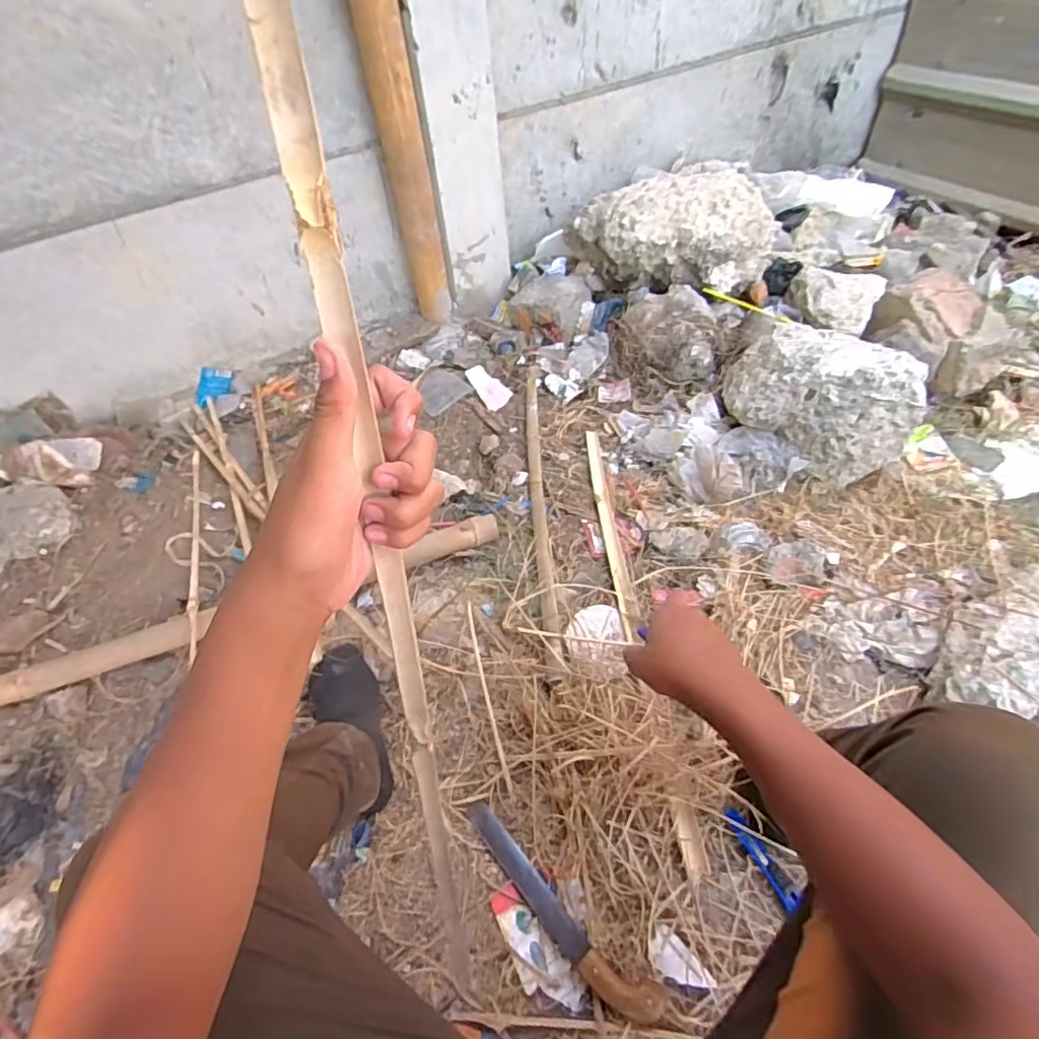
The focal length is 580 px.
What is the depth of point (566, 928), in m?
0.71
